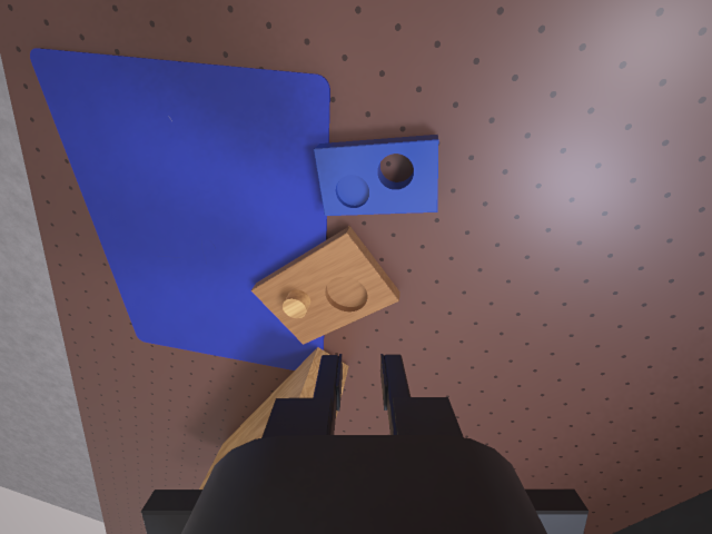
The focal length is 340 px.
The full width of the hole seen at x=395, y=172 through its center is 2.3 cm.
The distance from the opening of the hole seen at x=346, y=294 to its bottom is 0.6 cm.
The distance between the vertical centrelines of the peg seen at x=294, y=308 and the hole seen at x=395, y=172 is 13.4 cm.
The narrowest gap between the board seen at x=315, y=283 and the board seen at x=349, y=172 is 1.5 cm.
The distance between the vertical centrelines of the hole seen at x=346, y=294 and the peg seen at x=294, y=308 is 4.2 cm.
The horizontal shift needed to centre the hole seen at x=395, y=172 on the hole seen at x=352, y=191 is 3.1 cm.
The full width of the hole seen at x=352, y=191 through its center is 2.3 cm.
